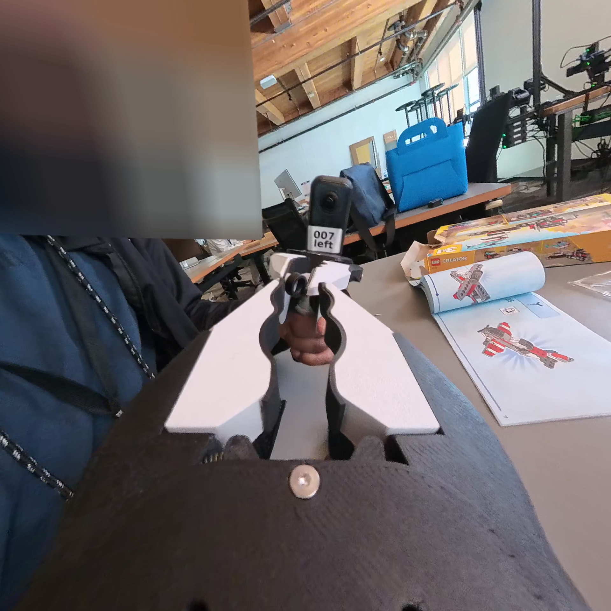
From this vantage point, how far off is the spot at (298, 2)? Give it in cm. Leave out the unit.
349.5
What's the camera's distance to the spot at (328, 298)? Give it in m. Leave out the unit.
0.119
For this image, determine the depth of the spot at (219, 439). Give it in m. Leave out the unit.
0.063
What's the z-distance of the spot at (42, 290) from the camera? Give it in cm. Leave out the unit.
22.8
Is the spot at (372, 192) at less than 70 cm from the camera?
no
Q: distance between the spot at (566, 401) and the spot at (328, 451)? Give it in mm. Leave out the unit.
204
